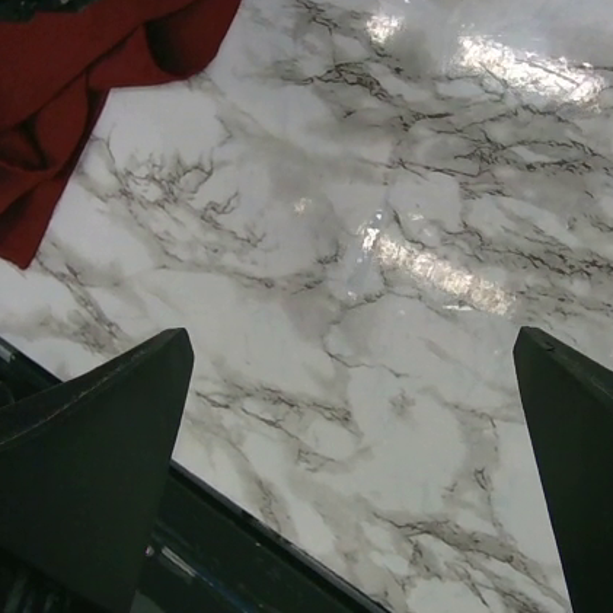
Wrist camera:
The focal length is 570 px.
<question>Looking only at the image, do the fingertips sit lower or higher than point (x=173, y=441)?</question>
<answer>Higher.</answer>
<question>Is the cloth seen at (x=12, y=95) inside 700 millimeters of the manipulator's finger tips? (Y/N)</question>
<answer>Y.</answer>
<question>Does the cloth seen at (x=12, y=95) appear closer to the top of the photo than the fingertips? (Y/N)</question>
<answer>Y.</answer>
